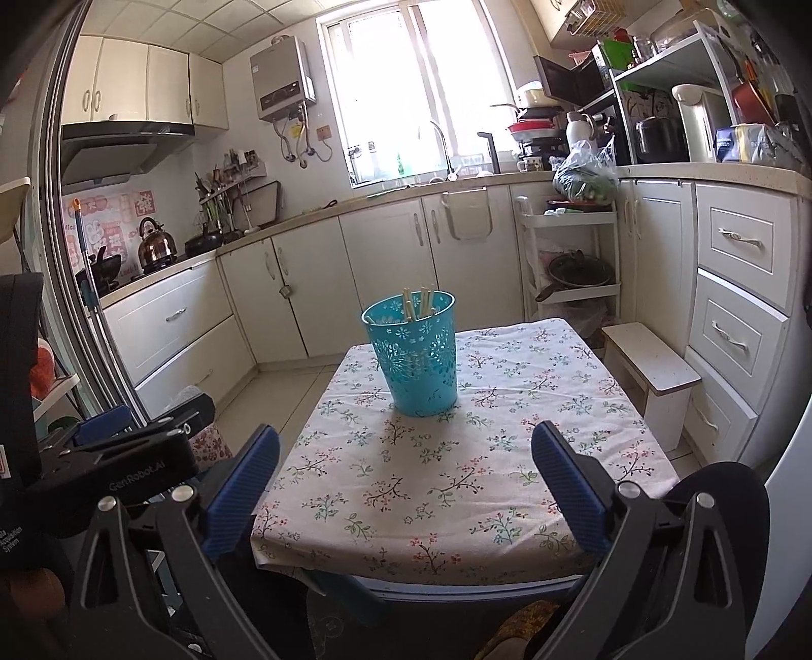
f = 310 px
Give an estimate of the distance between the turquoise basket at <415, 355> and the worktop at <495, 474>. Spell it out.
Eighteen centimetres.

How long is the turquoise basket at <415, 355> please? Spell it out.
Nineteen centimetres.

The turquoise basket at <415, 355> or the worktop at <495, 474>, which one's closer?
The worktop.

Does the width of the turquoise basket at <415, 355> exceed 19 centimetres? Reply YES or NO.
NO.

